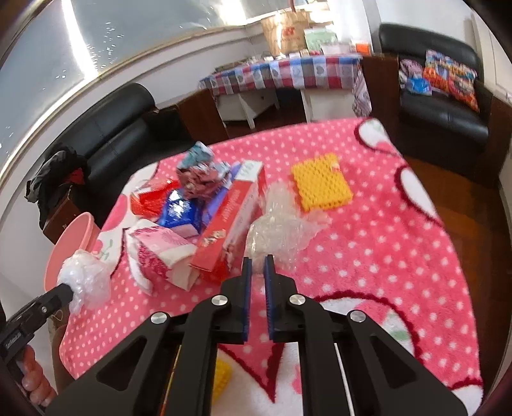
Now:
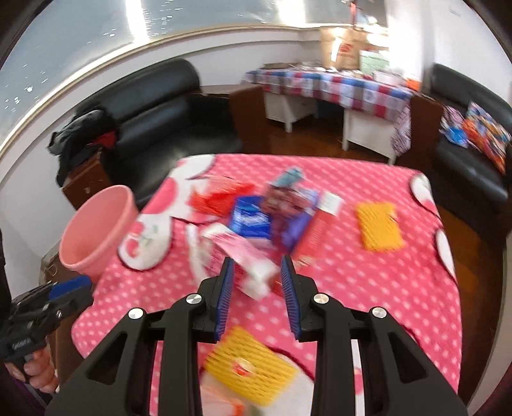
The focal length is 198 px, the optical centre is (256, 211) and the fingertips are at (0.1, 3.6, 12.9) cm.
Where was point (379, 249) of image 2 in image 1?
[322, 207]
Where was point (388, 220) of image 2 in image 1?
[331, 172]
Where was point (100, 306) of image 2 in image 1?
[75, 323]
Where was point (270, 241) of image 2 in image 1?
[193, 225]
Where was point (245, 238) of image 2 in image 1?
[170, 228]
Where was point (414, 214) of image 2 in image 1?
[367, 160]
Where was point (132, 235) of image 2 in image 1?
[94, 253]
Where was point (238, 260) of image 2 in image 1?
[155, 249]
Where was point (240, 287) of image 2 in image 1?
[168, 279]
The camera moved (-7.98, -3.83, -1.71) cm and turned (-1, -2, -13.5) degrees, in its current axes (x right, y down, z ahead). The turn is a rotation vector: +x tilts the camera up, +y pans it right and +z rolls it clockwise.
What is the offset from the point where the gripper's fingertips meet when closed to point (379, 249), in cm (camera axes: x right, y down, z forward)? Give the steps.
Same point in image 1: (322, 207)
Lens distortion: too large to triangulate
Estimated depth ≈ 21.0 cm
Right of the camera ≈ 15.3 cm
Down from the camera ≈ 4.8 cm
Offset = (right, down, depth) - fingertips = (15.3, 4.8, 21.0) - (0.1, 3.6, 12.9) = (15.2, 1.2, 8.1) cm
Would the fingertips close on that exact spot? no
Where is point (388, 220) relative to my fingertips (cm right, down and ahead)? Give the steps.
Same point in image 1: (331, 172)
Lens distortion: too large to triangulate
Estimated depth ≈ 22.4 cm
Right of the camera ≈ 17.9 cm
Down from the camera ≈ 1.2 cm
Offset = (right, down, depth) - fingertips = (17.9, 1.2, 22.4) - (0.1, 3.6, 12.9) = (17.8, -2.4, 9.5) cm
Would the fingertips close on that exact spot? no
